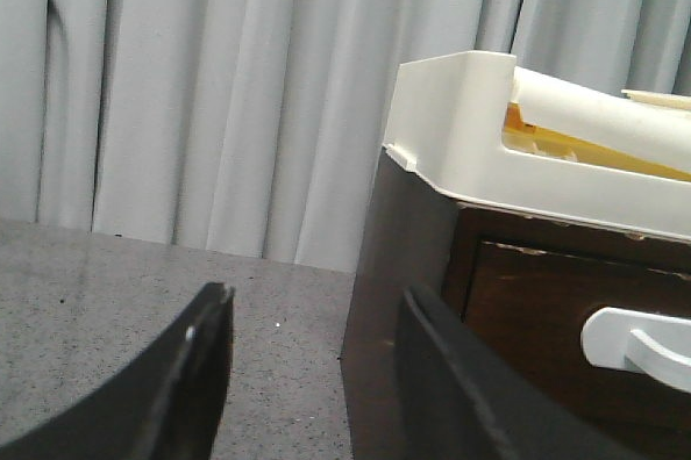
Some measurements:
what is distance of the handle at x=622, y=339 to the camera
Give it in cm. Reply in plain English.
The handle at x=622, y=339 sits about 27.1cm away.
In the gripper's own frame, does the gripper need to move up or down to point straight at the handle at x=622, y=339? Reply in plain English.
Shift down.
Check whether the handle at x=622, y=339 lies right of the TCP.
yes
